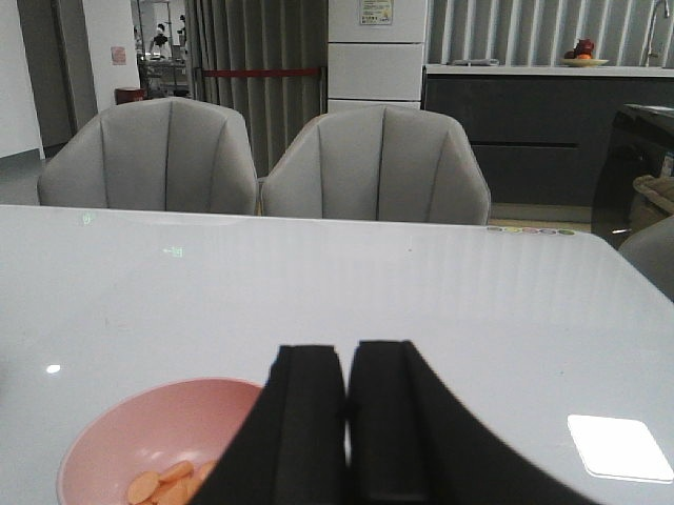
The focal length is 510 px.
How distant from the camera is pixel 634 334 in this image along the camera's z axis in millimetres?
540

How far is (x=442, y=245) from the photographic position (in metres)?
0.772

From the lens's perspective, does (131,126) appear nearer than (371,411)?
No

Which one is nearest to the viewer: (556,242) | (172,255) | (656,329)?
(656,329)

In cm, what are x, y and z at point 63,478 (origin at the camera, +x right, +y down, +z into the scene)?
(-15.0, 12.8, 28.2)

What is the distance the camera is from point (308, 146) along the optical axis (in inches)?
44.50

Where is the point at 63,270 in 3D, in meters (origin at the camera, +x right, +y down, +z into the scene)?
(-0.361, 0.038, 0.678)

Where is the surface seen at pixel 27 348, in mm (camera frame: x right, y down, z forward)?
(-301, 103, 501)

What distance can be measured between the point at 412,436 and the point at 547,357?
1.493ft

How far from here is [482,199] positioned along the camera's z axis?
1.000 m

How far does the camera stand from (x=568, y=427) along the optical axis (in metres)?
0.404

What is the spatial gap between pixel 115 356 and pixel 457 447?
1.573 ft

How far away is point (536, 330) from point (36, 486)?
45.7 cm

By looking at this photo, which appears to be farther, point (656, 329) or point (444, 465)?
point (656, 329)

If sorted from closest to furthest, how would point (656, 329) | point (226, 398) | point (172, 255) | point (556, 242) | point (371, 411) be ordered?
point (371, 411), point (226, 398), point (656, 329), point (172, 255), point (556, 242)

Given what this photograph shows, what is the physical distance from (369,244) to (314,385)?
0.679 meters

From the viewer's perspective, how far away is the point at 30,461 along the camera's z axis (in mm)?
362

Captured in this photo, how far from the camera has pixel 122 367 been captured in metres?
0.472

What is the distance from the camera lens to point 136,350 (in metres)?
0.499

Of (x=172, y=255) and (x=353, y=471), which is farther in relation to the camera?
(x=172, y=255)

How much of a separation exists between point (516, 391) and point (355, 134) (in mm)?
806

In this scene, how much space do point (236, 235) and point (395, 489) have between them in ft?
2.486

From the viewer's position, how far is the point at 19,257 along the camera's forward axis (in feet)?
2.359
